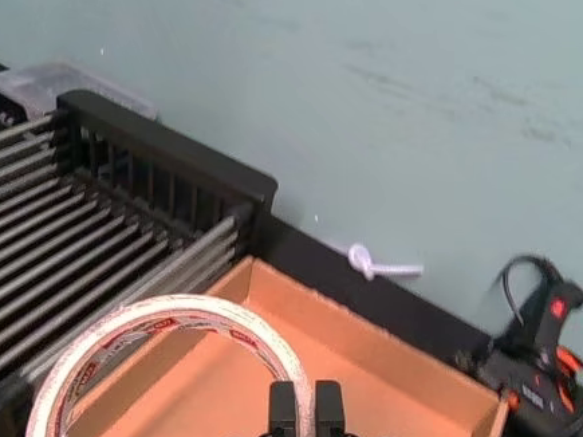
* **the point at 370,48–the point at 394,162 distance (millimetres):** 90
* **depth of the point at 546,91 (millimetres):** 340
* **further back: the point at 394,162 or the point at 121,386:** point at 394,162
* **the point at 93,250 camera range (millimetres):** 423
* **the point at 51,193 depth (from camera) (millimetres):** 463
